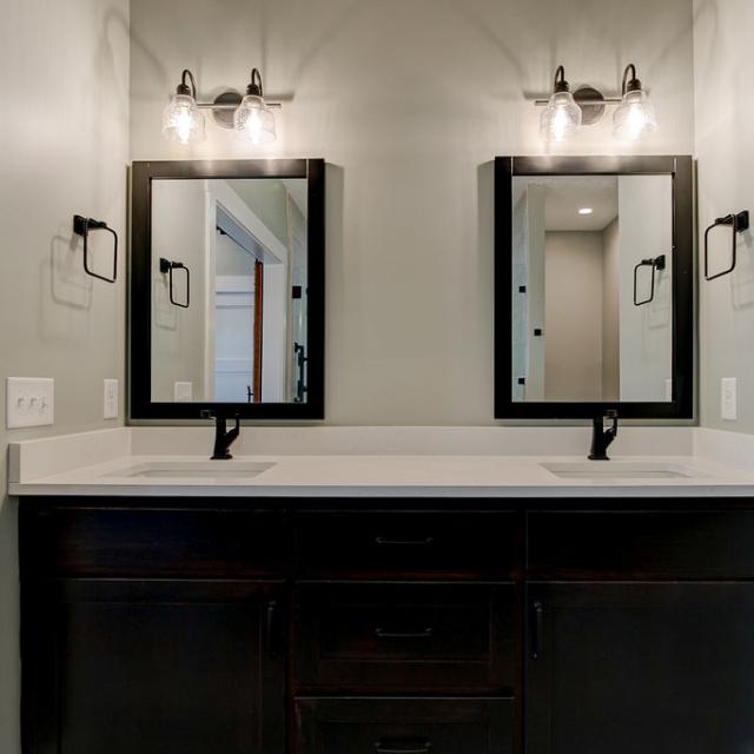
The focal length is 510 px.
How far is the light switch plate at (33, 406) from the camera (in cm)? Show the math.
Edges: (29, 377), (29, 428)
Actual size ≈ 13.0 cm
Size in the image = 428 - 377 = 51 px
Distance = focal length * actual size / size in the image = 510 * 13.0 / 51 = 130.0 cm
